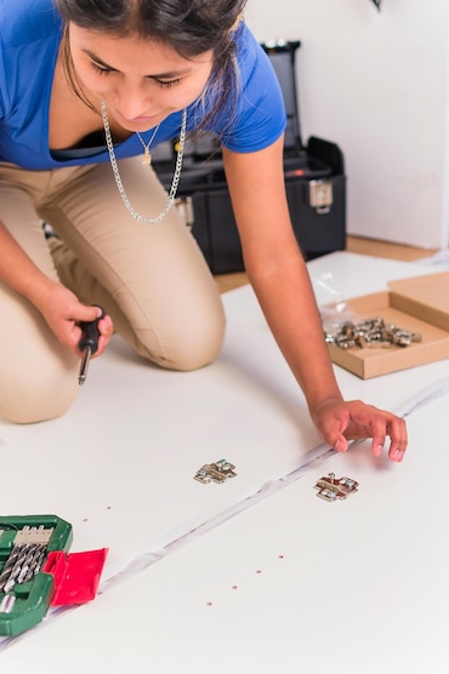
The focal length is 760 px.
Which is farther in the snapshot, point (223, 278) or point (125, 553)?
point (223, 278)

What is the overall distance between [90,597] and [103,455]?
35 cm

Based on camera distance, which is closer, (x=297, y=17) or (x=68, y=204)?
(x=68, y=204)

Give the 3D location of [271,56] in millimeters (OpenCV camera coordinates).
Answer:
(155, -932, 2511)

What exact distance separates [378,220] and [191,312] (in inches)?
49.9

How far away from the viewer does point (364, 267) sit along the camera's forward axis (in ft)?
7.11

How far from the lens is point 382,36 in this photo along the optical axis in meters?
2.33

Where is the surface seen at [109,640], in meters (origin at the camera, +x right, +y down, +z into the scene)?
(-0.12, 0.33, 0.82)

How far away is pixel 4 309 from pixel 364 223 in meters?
1.60

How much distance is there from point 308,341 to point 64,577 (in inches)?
21.4

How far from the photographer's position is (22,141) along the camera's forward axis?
48.1 inches

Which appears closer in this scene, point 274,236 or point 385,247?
point 274,236

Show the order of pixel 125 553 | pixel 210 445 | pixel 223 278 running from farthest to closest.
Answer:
pixel 223 278 → pixel 210 445 → pixel 125 553

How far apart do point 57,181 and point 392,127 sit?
4.41ft

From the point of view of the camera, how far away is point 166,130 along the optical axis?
1.29 metres

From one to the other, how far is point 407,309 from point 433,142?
0.84m

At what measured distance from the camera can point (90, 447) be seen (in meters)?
1.23

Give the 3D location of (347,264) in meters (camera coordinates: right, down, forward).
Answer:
(0.36, -0.21, 2.21)

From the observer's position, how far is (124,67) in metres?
0.82

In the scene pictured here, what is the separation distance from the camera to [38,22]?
1.07 m

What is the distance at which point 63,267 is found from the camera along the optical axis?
1.70 metres

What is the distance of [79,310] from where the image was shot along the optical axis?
1.25 m

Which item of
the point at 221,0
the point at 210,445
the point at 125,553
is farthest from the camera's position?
the point at 210,445
